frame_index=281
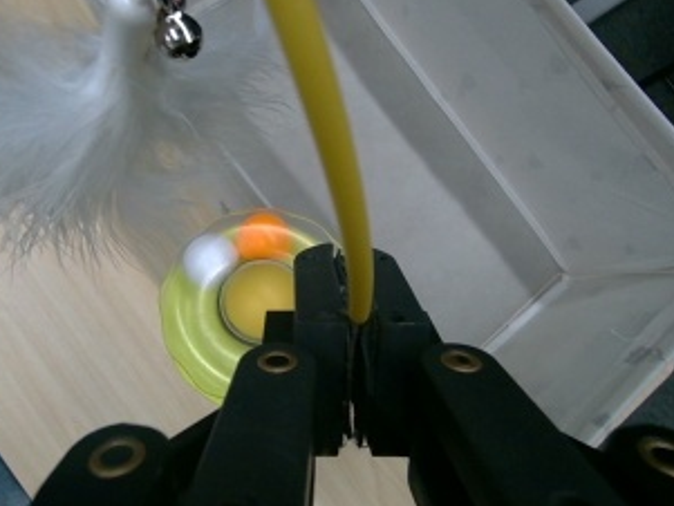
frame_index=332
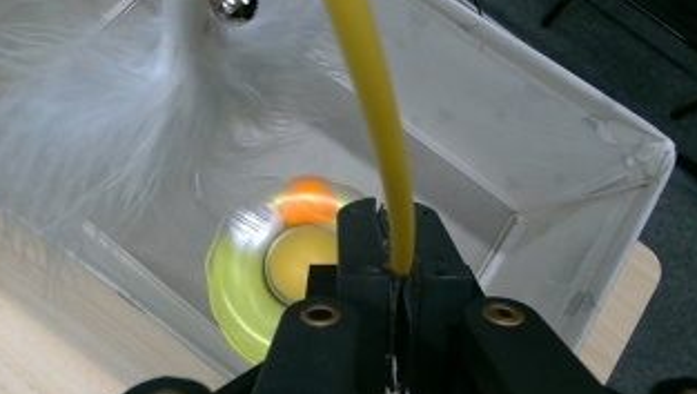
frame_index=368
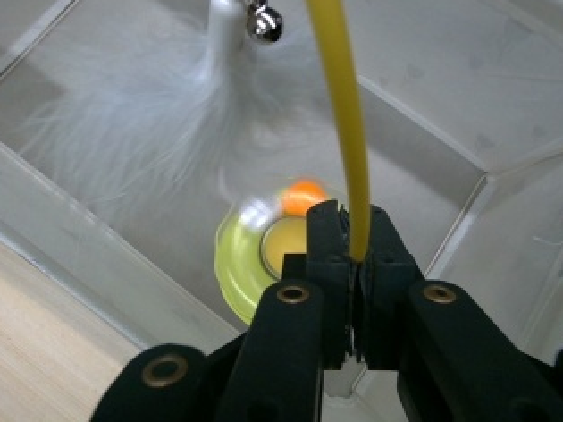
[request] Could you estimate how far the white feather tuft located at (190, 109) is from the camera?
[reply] 38.9 cm.
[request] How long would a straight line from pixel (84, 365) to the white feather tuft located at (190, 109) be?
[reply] 25.2 cm.
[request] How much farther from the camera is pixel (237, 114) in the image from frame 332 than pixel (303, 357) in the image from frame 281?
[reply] 40.3 cm.
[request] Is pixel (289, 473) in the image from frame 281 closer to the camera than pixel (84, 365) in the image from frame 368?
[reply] Yes.
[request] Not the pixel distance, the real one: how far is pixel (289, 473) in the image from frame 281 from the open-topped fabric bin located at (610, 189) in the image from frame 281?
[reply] 46.3 cm.
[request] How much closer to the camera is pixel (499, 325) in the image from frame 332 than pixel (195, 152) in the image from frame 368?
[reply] 31.0 cm.
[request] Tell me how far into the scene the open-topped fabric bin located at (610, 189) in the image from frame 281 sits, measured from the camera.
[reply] 44.1 cm.
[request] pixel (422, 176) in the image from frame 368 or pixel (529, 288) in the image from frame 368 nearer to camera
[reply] Pixel (529, 288) in the image from frame 368.
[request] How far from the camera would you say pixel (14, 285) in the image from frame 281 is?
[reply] 41.5 cm.
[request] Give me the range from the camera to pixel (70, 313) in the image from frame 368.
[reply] 36.1 cm.
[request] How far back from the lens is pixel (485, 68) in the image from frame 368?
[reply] 28.4 cm.
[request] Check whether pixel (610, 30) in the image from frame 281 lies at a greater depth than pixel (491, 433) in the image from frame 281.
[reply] Yes.
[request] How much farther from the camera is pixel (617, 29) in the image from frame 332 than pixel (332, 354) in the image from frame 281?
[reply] 124.6 cm.
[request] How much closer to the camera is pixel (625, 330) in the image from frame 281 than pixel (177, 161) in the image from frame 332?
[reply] 7.2 cm.
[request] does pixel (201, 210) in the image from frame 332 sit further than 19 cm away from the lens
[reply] Yes.
